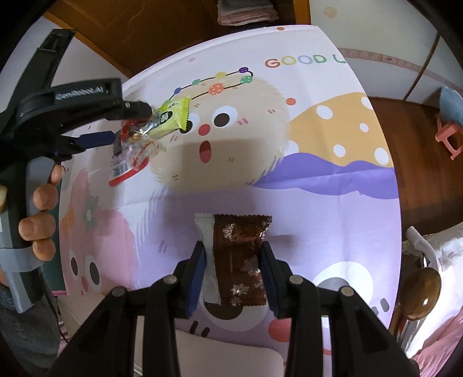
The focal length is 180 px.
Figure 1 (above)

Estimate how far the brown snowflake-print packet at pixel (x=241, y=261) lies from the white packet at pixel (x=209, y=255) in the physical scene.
about 2.2 centimeters

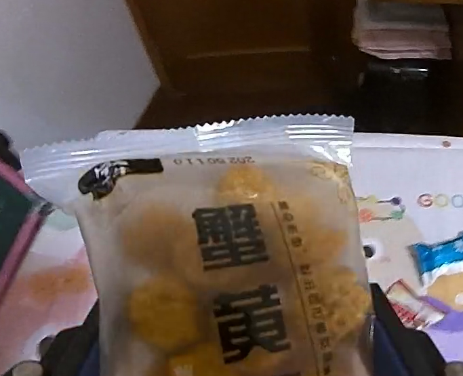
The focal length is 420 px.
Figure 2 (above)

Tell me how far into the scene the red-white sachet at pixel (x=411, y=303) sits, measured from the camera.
about 38.9 centimeters

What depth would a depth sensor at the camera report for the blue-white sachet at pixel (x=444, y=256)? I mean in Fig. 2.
about 40.0 centimeters

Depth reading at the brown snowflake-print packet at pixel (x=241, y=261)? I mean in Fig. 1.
about 11.3 centimeters

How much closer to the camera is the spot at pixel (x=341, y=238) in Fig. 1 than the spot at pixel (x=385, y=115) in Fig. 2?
109.2 centimeters

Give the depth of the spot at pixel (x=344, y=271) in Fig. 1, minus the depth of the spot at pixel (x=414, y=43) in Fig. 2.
-90.0 centimeters

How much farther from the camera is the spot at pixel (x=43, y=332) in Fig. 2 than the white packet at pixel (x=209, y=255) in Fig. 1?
37.9 centimeters

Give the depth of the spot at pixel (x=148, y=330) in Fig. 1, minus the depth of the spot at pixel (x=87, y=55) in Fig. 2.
-136.3 centimeters

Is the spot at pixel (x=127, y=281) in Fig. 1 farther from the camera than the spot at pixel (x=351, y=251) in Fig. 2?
yes

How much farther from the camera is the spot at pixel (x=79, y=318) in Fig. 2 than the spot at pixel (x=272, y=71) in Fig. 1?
32.7 centimeters

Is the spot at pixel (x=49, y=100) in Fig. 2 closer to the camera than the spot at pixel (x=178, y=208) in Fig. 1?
no

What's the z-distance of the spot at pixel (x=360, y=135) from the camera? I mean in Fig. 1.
about 12.9 centimeters

